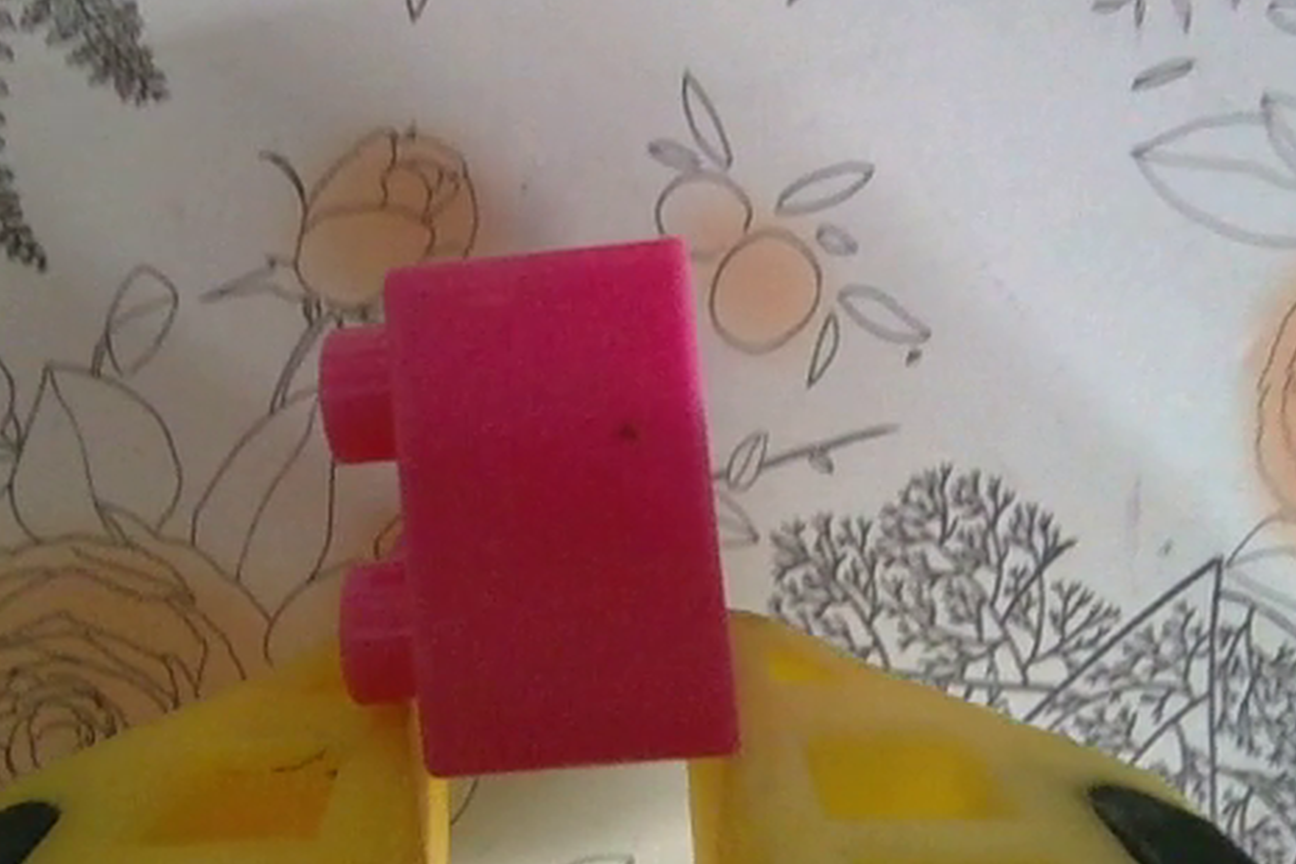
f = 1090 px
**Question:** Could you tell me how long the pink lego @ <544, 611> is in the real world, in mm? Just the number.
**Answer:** 31

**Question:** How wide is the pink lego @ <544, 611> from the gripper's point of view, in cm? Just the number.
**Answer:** 1.9

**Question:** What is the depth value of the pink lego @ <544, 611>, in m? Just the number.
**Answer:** 0.066

